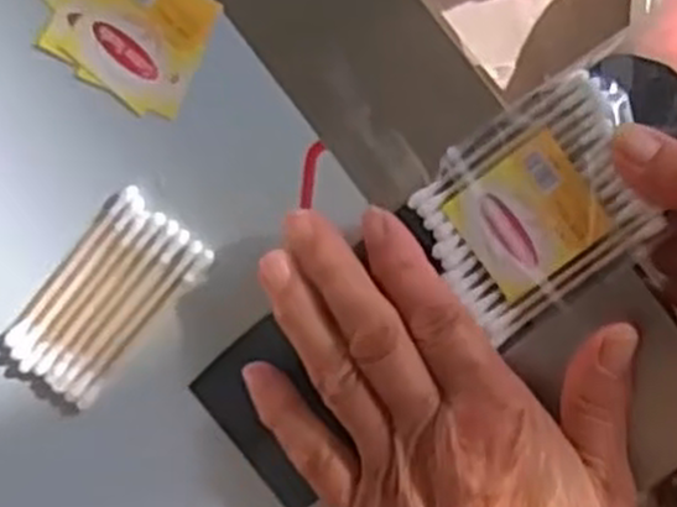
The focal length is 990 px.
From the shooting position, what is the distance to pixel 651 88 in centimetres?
30.8

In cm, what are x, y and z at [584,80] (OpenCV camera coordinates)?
(8.0, -5.6, 31.2)

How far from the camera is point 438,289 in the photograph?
323mm

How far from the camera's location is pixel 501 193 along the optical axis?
0.322m

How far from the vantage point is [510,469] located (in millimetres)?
293

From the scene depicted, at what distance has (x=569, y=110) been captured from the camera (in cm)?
31.3

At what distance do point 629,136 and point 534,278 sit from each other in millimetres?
56

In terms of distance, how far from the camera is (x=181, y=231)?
361mm

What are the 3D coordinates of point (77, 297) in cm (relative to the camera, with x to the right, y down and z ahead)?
(-8.7, 1.6, 37.5)

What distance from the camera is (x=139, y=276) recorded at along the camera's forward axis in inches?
14.44

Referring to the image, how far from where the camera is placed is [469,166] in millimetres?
326

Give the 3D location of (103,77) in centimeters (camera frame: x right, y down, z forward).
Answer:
(-7.8, -6.1, 37.1)

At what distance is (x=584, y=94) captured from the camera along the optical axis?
0.311 m

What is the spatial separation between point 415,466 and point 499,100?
12.3cm
